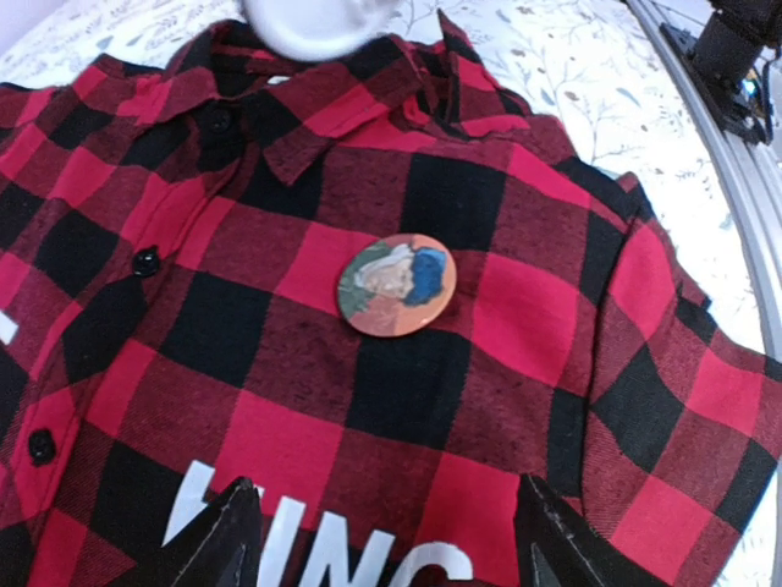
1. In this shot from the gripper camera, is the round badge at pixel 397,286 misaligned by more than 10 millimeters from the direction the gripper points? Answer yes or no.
Yes
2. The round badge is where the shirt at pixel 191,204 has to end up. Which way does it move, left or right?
Right
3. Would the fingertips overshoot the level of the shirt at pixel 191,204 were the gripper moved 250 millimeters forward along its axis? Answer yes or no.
Yes
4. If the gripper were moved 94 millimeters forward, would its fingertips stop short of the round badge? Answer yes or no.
No
